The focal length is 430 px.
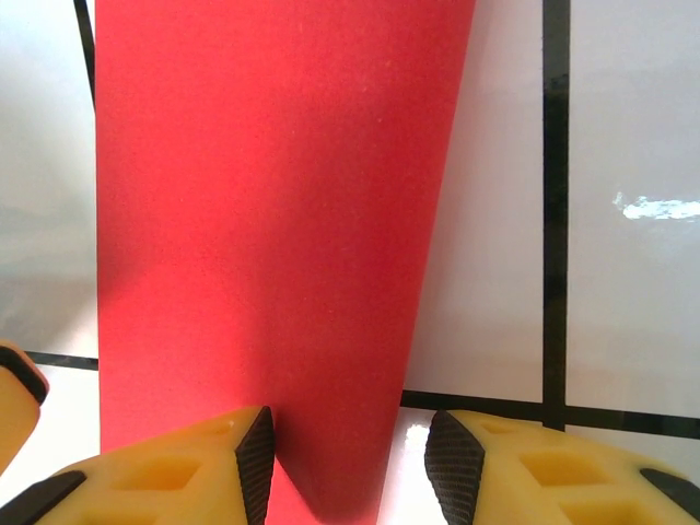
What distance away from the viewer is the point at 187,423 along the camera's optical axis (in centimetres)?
11.2

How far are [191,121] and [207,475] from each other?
0.07 m

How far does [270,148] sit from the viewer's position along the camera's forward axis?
0.09 metres

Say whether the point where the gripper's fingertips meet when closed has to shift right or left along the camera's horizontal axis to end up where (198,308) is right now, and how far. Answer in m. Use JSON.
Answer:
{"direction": "left", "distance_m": 0.038}

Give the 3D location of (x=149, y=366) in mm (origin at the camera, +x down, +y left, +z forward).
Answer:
(26, 53, 113)

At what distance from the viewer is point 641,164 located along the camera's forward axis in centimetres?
6.7

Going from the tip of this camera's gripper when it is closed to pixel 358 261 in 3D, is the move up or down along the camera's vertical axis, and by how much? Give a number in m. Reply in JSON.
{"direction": "up", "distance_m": 0.035}

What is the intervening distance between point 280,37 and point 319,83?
12 mm

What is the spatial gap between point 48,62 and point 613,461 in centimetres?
14.4

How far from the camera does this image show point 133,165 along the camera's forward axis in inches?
3.94

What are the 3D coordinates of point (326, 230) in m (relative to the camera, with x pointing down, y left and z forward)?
(-0.007, 0.004, 0.084)

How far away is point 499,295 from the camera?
3.12 inches

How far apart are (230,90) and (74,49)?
47 mm

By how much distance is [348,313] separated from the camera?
8.6cm

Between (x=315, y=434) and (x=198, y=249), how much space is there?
0.05 m

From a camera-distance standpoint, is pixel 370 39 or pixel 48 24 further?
pixel 48 24

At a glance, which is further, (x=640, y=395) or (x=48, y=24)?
(x=48, y=24)

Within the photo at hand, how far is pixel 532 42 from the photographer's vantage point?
0.07 metres

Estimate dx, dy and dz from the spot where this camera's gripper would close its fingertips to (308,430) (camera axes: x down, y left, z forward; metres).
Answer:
(0.002, 0.011, 0.003)

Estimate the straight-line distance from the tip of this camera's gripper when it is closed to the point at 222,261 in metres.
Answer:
0.05

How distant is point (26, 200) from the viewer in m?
0.12

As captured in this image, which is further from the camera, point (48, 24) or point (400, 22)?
point (48, 24)

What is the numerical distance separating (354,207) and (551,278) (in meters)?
0.04

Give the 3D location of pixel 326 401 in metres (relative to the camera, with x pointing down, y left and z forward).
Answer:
(0.029, 0.005, 0.092)

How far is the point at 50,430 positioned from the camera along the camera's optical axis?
140 millimetres
